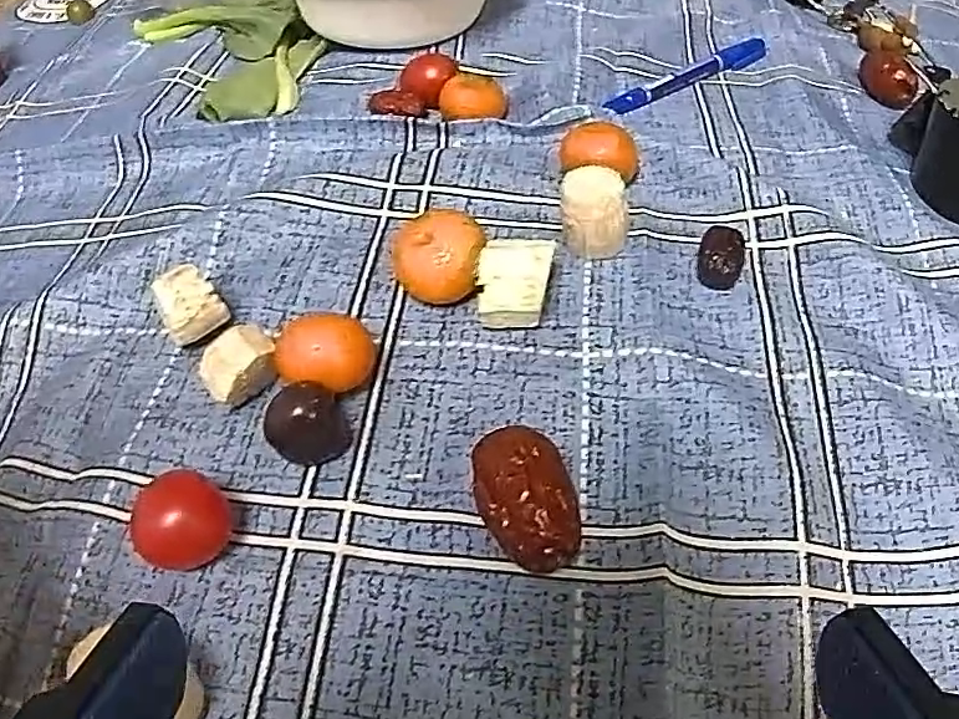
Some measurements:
Edge to edge, how wide is the big date @ 526,499 (cm)? Answer in a sentence. To fit around the big date @ 526,499, the fingers should spread 2.8 cm.
Let me know the length of the big date @ 526,499. Answer in cm. Answer in a sentence. Along its longest axis, the big date @ 526,499 measures 4.4 cm.
Please report the distance between the lens and the blue pen @ 688,74. Answer in cm. Answer in a sentence. Measured from the camera, the blue pen @ 688,74 is 38.6 cm away.
In this picture, how far from the camera is the blue checked tablecloth @ 763,652 (cm)? Answer in a sentence. Looking through the camera, the blue checked tablecloth @ 763,652 is about 19.5 cm away.
